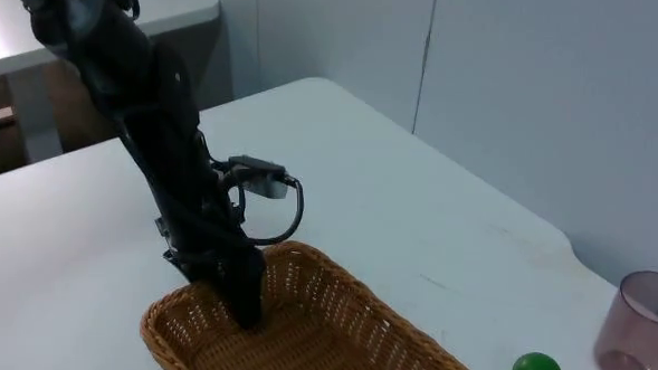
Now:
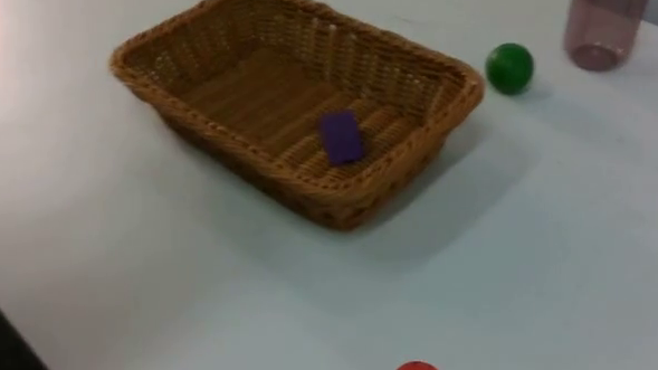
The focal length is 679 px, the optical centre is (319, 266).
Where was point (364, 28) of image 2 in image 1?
[397, 322]
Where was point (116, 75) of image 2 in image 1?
[145, 341]
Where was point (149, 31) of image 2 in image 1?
[187, 288]
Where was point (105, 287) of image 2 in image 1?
out of view
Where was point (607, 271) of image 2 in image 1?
out of view
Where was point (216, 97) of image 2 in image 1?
[241, 355]
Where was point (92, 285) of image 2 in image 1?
out of view
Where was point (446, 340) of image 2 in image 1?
out of view
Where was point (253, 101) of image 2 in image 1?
[277, 366]
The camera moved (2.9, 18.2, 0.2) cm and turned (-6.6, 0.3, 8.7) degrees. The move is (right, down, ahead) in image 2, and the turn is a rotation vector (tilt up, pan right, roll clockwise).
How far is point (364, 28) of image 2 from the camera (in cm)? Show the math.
Match in image 1: (397, 322)
Lens distortion: small
With the camera's turn undone = (397, 322) rotated by (6.6, -0.3, -8.7) degrees = (395, 232)
Disparity in y = 232 - 28 = 204 px
Pixels from centre = 232 - 266 = -34 px
Depth = (focal length * move down - pixels from centre * move ahead) / disparity = (679 * 18.2 - (-34) * 0.2) / 204 = (12357.8 - (-6.8)) / 204 = 12364.6 / 204 = 60.6 cm
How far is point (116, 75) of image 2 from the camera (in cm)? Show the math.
Match in image 1: (145, 341)
Lens distortion: small
With the camera's turn undone = (145, 341) rotated by (6.6, -0.3, -8.7) degrees = (150, 288)
Disparity in y = 288 - 75 = 213 px
Pixels from centre = 288 - 266 = 22 px
Depth = (focal length * move down - pixels from centre * move ahead) / disparity = (679 * 18.2 - 22 * 0.2) / 213 = (12357.8 - 4.4) / 213 = 12353.4 / 213 = 58.0 cm
